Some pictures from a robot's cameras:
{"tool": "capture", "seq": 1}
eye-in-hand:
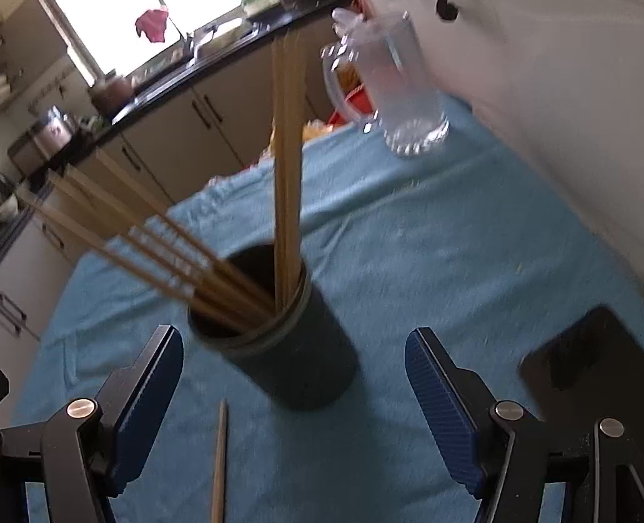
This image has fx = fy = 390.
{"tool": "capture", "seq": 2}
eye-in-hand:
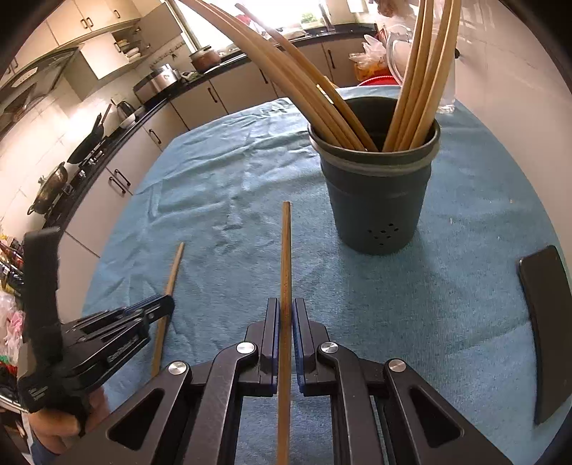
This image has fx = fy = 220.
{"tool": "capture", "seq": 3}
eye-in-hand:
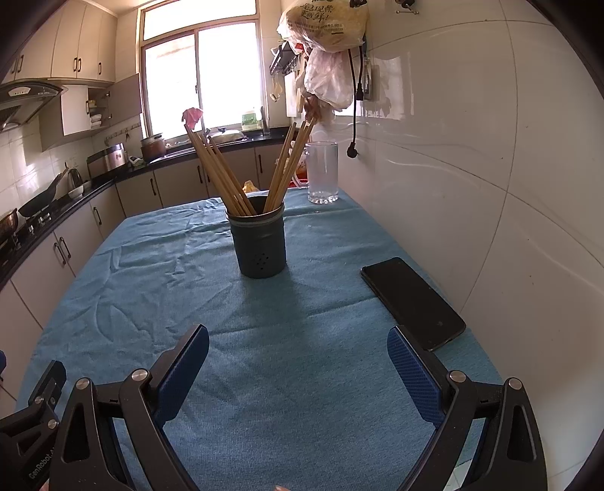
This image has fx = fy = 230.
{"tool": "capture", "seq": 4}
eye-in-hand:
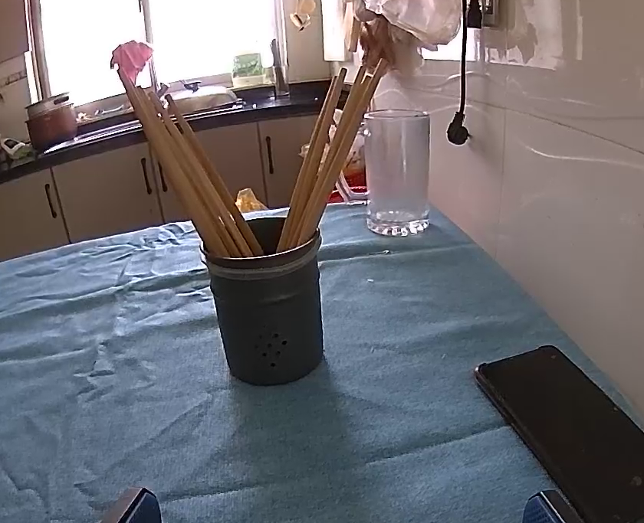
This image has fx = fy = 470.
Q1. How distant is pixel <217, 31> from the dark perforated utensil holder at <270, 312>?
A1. Approximately 1986 mm

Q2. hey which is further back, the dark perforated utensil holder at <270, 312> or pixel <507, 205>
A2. Pixel <507, 205>

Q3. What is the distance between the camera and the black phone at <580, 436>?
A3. Approximately 242 mm

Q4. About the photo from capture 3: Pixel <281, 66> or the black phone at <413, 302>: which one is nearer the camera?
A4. The black phone at <413, 302>

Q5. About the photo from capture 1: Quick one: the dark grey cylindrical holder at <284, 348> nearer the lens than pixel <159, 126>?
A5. Yes

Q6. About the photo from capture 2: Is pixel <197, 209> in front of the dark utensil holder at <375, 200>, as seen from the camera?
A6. No

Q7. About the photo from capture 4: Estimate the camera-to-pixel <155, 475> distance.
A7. Approximately 252 mm

